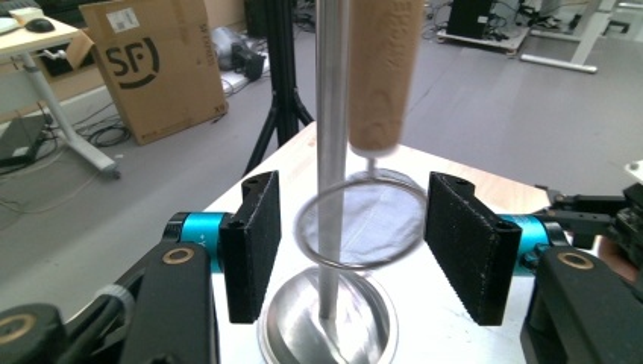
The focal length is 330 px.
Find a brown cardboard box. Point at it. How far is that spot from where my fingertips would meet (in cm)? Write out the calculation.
Where the fingertips would meet: at (349, 203), depth ≈ 11.4 cm
Brown cardboard box: at (155, 58), depth ≈ 154.5 cm
Forward = object depth - fingertip depth = 154.5 - 11.4 = 143.1 cm
Right of the fingertips ≈ -79.5 cm
Down from the fingertips ≈ -59.3 cm
Straight-line distance = √(forward² + right² + down²) = √(143.1² + (-79.5)² + (-59.3)²) = 174.1 cm
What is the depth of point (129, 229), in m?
1.29
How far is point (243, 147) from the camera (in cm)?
172.1
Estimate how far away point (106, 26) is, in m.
1.35
